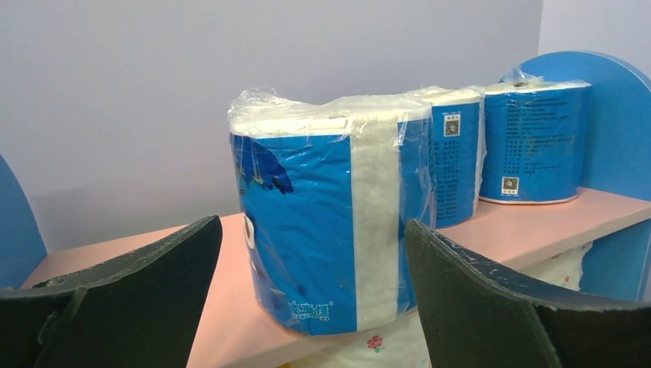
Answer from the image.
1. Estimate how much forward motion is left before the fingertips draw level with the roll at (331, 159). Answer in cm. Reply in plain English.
That'd be 1.1cm.
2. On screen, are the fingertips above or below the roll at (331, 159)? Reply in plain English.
In the picture, the fingertips are below the roll at (331, 159).
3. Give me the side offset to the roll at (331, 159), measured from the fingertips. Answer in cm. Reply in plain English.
About 0.9cm to the right.
